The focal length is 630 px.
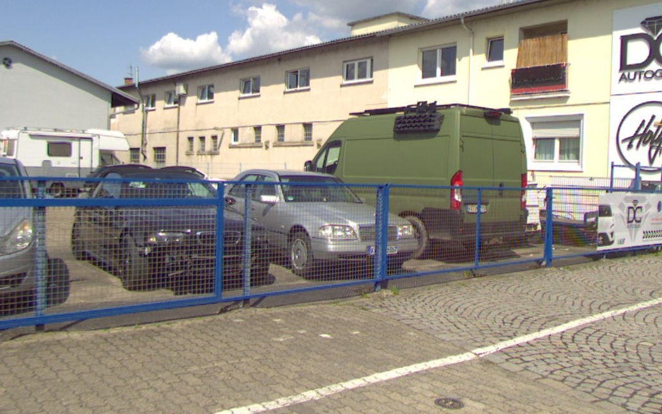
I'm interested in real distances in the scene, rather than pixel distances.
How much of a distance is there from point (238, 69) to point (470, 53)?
15616 millimetres

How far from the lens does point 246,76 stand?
1356 inches

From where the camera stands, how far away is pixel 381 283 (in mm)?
8267

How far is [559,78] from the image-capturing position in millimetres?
20712

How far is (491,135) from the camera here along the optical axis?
10.7 m

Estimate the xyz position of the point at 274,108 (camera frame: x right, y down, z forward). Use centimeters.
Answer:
(-295, -490, 3254)

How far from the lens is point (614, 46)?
64.2 ft

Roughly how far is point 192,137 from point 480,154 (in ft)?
101

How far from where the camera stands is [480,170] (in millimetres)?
10528

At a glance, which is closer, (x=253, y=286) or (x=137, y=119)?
(x=253, y=286)

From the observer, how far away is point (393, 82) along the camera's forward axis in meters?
26.4

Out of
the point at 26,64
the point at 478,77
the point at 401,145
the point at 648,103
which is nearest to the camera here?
the point at 401,145

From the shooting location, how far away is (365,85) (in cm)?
2759

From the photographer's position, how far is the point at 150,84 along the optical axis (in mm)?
43056

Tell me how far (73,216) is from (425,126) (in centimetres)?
671

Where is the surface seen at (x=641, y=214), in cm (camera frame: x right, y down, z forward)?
(601, 14, 1248)

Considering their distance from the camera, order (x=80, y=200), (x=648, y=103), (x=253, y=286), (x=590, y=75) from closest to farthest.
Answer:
(x=80, y=200)
(x=253, y=286)
(x=648, y=103)
(x=590, y=75)

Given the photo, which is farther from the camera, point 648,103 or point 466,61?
point 466,61

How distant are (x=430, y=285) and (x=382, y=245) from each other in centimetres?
79

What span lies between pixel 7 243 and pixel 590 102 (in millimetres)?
18538

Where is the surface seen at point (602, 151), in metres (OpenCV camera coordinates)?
(8.46, -1.68, 19.95)

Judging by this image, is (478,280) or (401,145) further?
(401,145)

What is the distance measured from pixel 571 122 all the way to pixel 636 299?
46.6 ft
